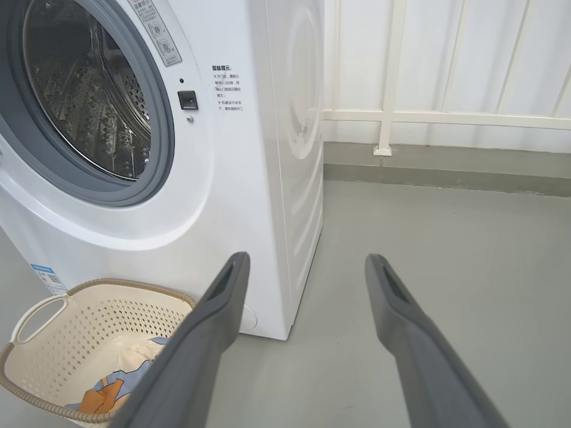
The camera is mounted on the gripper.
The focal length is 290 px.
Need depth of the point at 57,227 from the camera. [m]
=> The point at 57,227 sits about 0.526m away.
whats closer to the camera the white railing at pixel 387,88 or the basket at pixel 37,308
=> Closer: the basket
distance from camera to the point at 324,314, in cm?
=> Its depth is about 61.1cm.
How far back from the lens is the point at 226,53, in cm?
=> I'd say 29.2cm.
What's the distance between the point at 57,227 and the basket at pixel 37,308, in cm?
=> ~14.1cm
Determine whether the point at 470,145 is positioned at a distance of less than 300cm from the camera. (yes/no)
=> Yes.
